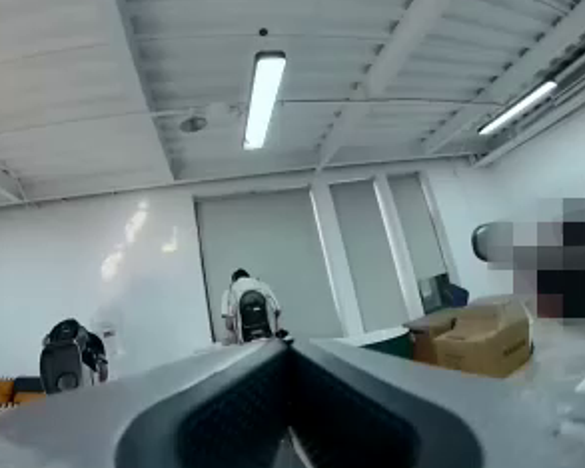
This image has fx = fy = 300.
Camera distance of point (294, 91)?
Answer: Somewhere near 2333 millimeters.
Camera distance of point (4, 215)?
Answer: Somewhere near 2750 millimeters.
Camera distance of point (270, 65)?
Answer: Somewhere near 1547 millimeters.
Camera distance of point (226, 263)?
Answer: Somewhere near 3464 millimeters.
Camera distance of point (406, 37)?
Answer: Somewhere near 1749 millimeters.
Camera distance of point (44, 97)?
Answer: Somewhere near 1649 millimeters.
